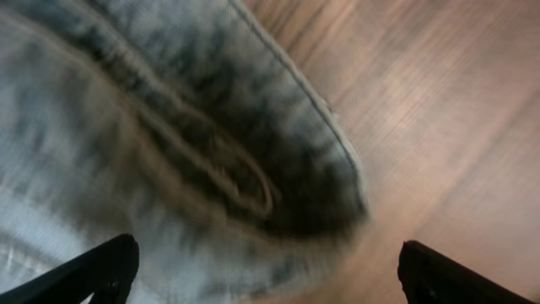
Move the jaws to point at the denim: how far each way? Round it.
left: 0.05 meters, then up: 0.01 meters
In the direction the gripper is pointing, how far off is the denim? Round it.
around 0.07 meters
